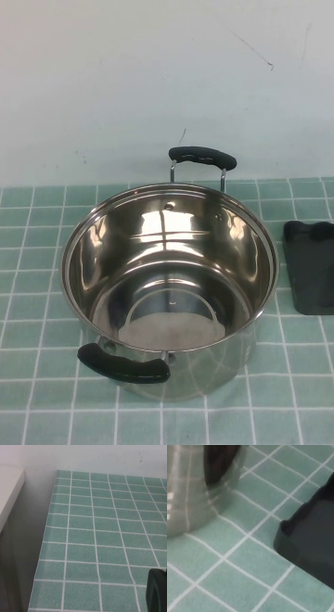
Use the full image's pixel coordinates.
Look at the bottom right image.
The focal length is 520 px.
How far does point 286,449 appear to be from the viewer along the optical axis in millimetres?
570

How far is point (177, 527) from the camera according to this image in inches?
16.68

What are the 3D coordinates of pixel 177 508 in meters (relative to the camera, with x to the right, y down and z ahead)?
(-0.054, -0.014, 0.406)

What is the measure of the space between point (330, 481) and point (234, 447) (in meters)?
0.16

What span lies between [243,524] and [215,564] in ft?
0.20

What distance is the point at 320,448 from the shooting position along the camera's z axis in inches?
23.27

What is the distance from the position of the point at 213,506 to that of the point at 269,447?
0.497ft

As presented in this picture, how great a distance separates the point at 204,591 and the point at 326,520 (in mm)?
158

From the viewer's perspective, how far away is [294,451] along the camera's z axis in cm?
57.2

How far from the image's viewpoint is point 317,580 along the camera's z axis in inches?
17.34

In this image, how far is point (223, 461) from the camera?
1.314 feet

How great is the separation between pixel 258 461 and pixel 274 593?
6.83 inches

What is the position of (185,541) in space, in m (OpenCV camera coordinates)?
(-0.052, 0.011, 0.433)

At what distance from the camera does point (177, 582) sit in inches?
15.75

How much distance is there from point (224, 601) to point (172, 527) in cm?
7.2

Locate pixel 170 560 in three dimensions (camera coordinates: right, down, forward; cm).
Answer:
(-6.1, 2.5, 41.4)

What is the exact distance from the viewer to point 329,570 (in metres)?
0.43

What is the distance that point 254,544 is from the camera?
0.45m
